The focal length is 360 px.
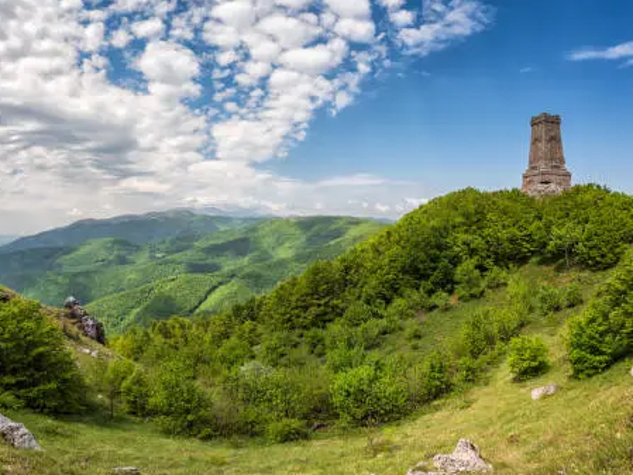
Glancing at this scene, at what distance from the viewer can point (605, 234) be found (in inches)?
2379

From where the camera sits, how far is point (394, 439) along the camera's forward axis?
34.3 metres

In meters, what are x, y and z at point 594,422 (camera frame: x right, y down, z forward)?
(14.63, 9.73, 18.10)

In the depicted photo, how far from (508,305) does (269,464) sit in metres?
47.1

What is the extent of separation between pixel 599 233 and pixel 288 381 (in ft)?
194

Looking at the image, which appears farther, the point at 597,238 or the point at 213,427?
the point at 597,238

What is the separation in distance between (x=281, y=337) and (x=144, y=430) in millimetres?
37421

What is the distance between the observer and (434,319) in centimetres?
6941

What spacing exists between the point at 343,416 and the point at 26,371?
3487 cm

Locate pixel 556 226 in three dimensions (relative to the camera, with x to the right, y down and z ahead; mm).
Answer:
(48654, -2103, 70611)

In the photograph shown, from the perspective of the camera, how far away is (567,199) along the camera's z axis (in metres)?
76.8

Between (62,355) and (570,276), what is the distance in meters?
76.6

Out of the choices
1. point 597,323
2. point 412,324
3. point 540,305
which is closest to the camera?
point 597,323

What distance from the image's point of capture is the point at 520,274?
7000 centimetres

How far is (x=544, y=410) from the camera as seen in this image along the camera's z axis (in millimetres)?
25796

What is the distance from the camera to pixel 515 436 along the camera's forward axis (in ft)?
74.0

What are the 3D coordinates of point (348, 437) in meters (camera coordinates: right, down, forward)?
(3.83, 22.85, 40.42)

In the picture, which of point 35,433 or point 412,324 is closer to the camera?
point 35,433

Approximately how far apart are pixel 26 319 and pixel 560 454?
1964 inches

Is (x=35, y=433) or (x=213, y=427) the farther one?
(x=213, y=427)

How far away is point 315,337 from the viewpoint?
254 ft

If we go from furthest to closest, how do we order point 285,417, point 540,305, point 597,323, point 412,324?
point 412,324
point 540,305
point 285,417
point 597,323

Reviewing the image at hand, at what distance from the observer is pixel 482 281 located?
72.0 m
